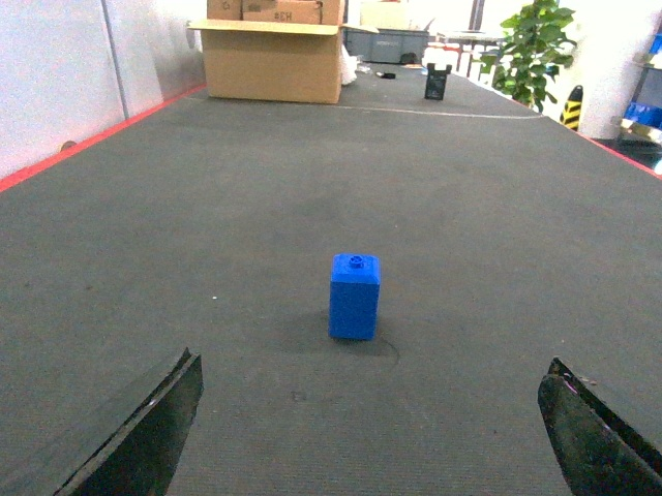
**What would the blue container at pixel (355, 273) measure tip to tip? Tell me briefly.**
The span of the blue container at pixel (355, 273) along its longest direction is 8.2 cm.

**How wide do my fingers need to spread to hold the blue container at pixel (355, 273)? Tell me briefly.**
Side to side, the width of the blue container at pixel (355, 273) is about 4.4 cm.

